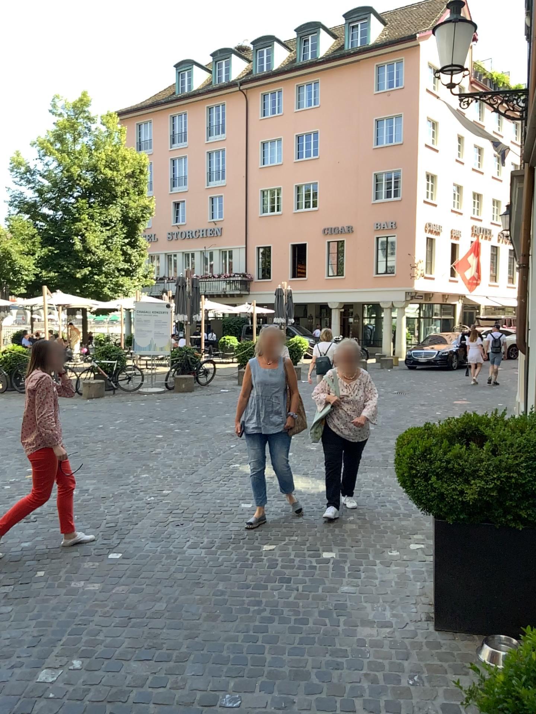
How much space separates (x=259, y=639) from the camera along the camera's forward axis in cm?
310

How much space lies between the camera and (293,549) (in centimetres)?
434

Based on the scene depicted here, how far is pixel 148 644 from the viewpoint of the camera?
10.0ft

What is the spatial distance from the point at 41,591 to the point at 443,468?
255 centimetres

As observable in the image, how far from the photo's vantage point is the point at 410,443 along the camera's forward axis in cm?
338

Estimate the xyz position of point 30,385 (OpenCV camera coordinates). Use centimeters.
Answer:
(-173, 22, 432)

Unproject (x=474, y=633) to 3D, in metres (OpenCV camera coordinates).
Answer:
(1.06, 1.44, 3.09)

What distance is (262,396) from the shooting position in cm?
484

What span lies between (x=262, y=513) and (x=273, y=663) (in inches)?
75.8

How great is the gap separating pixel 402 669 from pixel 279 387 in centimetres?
241

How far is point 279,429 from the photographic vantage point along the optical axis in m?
4.89

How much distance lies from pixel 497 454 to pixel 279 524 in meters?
2.32

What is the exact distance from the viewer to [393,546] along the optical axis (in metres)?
4.37

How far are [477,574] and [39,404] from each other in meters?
3.12

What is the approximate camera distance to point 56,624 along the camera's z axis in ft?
10.7

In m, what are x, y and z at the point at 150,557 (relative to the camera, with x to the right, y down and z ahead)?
(-0.83, 1.43, 4.20)

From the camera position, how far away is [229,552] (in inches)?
169
